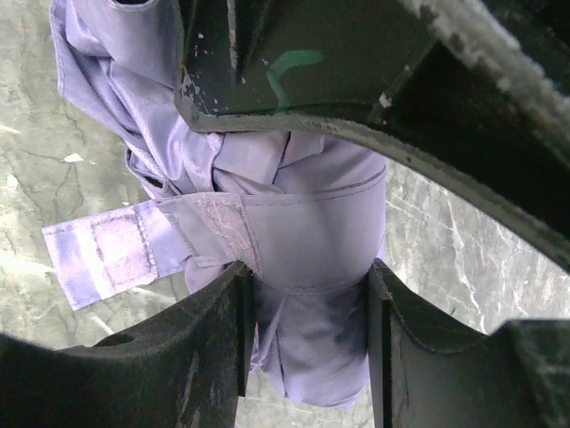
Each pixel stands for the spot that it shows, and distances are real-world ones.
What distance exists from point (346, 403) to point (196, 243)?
3.09 inches

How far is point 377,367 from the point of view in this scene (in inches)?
4.72

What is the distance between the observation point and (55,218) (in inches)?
5.44

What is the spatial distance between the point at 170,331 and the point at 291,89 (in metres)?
0.052

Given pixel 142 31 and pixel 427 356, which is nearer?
pixel 427 356

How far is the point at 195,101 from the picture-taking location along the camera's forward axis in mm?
104

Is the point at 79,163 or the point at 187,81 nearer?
the point at 187,81

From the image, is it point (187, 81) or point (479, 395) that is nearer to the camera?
point (479, 395)

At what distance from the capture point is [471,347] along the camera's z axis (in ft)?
0.132

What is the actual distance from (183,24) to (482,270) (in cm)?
21.1

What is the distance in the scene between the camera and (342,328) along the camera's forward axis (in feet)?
0.418

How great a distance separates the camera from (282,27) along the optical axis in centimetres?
7.4

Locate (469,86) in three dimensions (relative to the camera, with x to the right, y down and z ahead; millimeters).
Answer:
(24, -16, 50)

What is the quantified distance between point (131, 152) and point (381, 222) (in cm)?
7.9

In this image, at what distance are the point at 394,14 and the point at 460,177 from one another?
2.4 centimetres

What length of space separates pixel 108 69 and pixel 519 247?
24.4 centimetres

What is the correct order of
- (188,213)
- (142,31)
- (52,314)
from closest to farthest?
(142,31), (188,213), (52,314)

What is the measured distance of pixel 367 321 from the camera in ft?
0.437

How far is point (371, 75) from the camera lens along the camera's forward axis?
0.060 meters

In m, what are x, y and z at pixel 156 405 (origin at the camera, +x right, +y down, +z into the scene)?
(-0.020, 0.030, 0.066)

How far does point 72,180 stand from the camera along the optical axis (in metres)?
0.138

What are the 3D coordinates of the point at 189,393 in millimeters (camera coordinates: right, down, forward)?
(-18, 35, 80)

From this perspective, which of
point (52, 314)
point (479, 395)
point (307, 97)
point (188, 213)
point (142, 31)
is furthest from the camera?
point (52, 314)
